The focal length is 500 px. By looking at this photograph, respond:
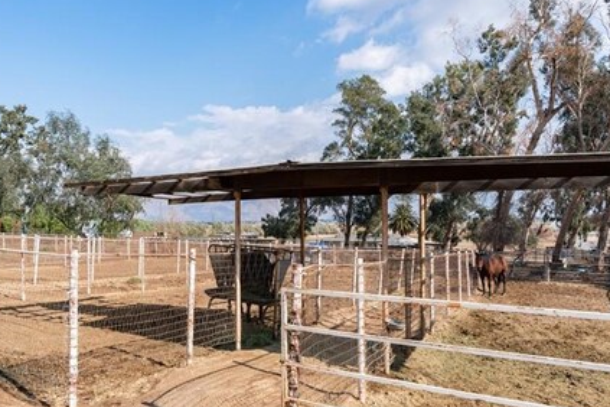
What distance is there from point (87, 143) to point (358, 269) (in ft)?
136

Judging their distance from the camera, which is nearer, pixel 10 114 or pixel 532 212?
pixel 532 212

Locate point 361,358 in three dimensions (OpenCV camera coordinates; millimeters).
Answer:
(568, 1607, 5216)

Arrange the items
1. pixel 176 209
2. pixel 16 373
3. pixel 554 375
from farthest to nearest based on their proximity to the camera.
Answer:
1. pixel 176 209
2. pixel 554 375
3. pixel 16 373

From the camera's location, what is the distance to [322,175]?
7.14 m

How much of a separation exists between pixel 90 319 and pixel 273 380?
18.4ft

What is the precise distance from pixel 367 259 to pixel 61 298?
11104 millimetres

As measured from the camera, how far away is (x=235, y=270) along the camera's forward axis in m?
7.63

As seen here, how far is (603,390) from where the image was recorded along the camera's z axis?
6.35 m

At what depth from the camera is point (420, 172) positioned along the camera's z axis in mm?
6547

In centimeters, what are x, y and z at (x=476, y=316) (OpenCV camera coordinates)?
(391, 262, 1192)

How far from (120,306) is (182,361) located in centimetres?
575

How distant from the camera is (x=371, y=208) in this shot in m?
35.6

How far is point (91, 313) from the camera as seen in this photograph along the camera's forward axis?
10.3 m

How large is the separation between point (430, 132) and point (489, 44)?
599cm

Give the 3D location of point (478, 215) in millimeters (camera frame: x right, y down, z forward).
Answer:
(13740, 1027, 41756)

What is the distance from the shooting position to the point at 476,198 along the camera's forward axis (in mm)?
40736

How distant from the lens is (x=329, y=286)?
15613 millimetres

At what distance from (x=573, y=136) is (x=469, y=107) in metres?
5.96

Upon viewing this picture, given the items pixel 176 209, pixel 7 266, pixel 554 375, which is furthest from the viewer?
pixel 176 209

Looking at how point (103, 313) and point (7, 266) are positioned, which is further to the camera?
point (7, 266)

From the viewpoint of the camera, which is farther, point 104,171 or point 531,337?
point 104,171

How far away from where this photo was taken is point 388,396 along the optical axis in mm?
5604
